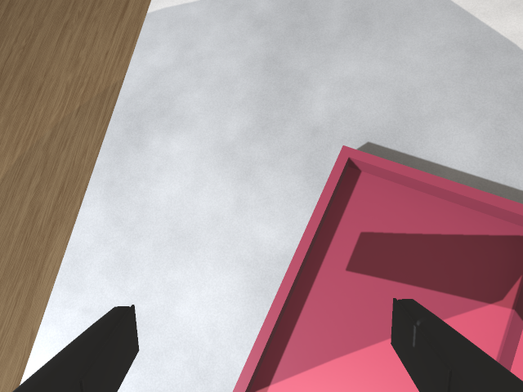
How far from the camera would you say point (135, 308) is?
18.9 centimetres

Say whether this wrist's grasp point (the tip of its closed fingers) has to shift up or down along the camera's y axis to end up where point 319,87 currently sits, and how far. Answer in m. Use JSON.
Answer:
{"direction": "up", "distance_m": 0.099}

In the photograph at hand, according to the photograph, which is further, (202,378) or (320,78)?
(320,78)

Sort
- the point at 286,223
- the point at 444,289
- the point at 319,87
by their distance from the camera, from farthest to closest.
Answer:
the point at 319,87 > the point at 286,223 > the point at 444,289

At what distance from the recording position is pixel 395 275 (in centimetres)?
16.4

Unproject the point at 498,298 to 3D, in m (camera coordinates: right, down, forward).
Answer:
(0.101, 0.044, 0.153)

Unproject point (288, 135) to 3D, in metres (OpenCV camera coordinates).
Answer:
(0.015, -0.034, 0.201)

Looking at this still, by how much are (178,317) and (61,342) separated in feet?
0.220

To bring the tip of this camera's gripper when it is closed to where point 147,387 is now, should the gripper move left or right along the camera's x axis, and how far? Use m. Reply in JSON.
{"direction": "left", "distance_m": 0.056}

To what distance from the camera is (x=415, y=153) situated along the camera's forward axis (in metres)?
0.183

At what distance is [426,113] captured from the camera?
0.189 meters

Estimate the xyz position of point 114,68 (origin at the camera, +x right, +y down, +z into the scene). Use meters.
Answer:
(-0.555, -0.481, 1.351)

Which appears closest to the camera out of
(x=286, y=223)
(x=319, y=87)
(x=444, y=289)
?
(x=444, y=289)

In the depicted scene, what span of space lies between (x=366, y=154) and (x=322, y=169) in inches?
1.04

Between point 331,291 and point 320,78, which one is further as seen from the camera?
point 320,78

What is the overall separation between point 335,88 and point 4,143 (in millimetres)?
1531

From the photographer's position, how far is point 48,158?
128.3 centimetres

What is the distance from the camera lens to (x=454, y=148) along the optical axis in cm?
18.0

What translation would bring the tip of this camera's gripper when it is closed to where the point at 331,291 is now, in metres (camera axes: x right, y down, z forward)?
(0.032, 0.008, 0.066)

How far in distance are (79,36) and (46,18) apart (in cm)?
22.5

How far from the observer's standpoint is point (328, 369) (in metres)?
0.158

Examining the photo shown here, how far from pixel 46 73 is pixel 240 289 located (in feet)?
5.210

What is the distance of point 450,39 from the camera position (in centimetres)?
19.9

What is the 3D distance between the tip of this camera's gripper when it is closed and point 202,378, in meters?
0.090

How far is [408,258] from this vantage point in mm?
165

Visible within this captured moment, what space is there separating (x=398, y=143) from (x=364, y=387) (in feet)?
0.383

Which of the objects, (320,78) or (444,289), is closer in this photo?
(444,289)
